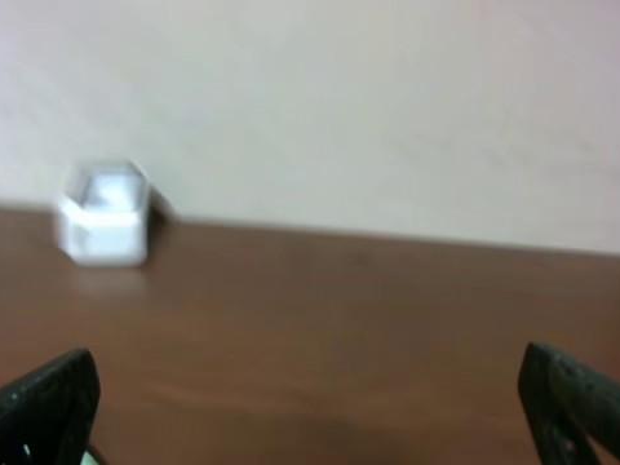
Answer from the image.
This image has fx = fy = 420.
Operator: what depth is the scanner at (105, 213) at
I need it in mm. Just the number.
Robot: 463
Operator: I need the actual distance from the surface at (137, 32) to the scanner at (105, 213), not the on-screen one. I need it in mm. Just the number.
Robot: 236
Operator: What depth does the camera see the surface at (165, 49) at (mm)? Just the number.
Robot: 524
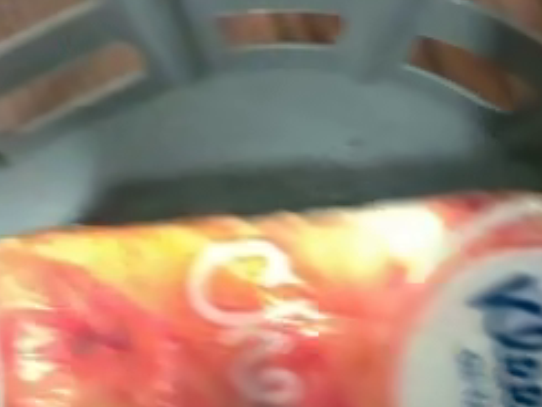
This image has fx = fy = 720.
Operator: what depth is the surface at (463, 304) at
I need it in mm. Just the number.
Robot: 87
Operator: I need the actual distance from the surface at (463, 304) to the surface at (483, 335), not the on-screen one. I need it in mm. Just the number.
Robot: 5
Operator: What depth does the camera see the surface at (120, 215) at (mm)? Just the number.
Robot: 116
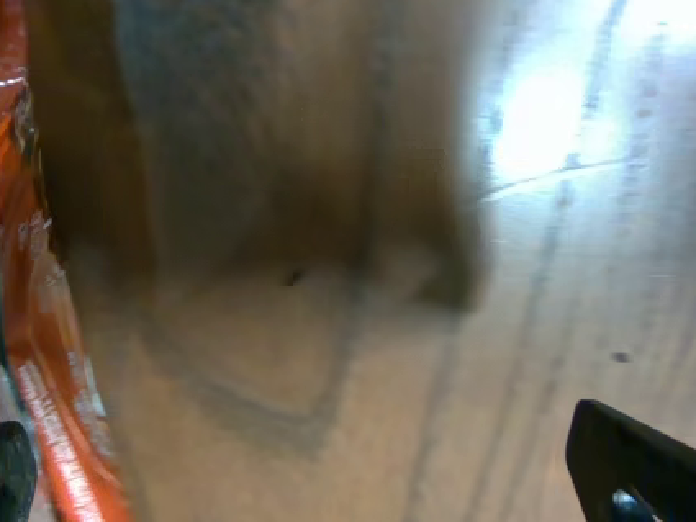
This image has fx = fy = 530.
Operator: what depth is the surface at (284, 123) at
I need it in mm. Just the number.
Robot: 93
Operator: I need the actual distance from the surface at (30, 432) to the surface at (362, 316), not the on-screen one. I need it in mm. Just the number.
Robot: 78
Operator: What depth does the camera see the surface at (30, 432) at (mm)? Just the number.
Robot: 110
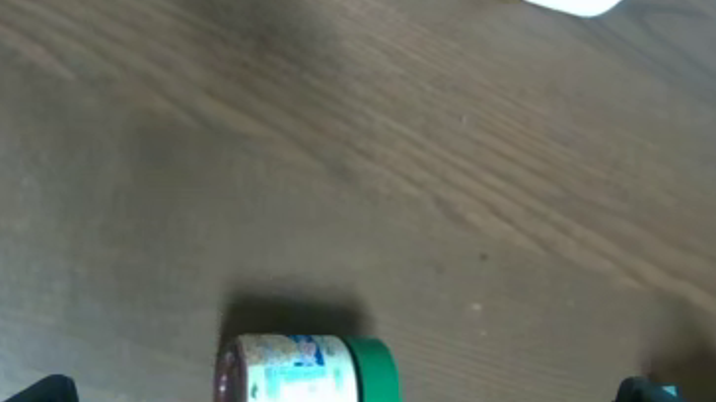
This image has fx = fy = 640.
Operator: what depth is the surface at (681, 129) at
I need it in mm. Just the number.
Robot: 570
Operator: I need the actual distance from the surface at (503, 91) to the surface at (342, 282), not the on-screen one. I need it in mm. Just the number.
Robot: 200
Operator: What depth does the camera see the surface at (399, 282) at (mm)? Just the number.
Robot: 423
